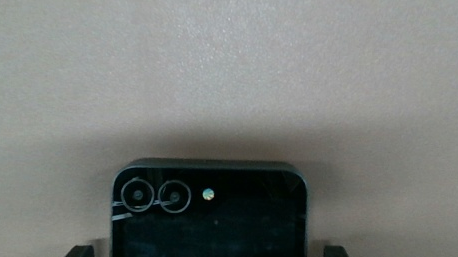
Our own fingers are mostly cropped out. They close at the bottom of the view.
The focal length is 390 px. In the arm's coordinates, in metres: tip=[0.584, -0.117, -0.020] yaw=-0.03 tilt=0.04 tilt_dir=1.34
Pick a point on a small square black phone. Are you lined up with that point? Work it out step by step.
Small square black phone: at (208, 254)
Going straight down, the gripper lands at: (209, 254)
Error right in the picture: about 0.002 m
Error up in the picture: about 0.013 m
Picture right, in the arm's axes = (cos(yaw), sin(yaw)) = (cos(-0.03), sin(-0.03)) = (1.000, -0.030)
Picture up, in the arm's axes = (-sin(yaw), cos(yaw)) = (0.030, 1.000)
Move = error right * picture right + error up * picture up = 0.002 * (1.000, -0.030) + 0.013 * (0.030, 1.000) = (0.002, 0.013) m
Goal = tip + move = (0.584, -0.117) + (0.002, 0.013) = (0.586, -0.104) m
Length of the move = sqrt(0.002^2 + 0.013^2) = 0.013 m
Lined up (within 0.02 m)? 0.013 < 0.02, so yes
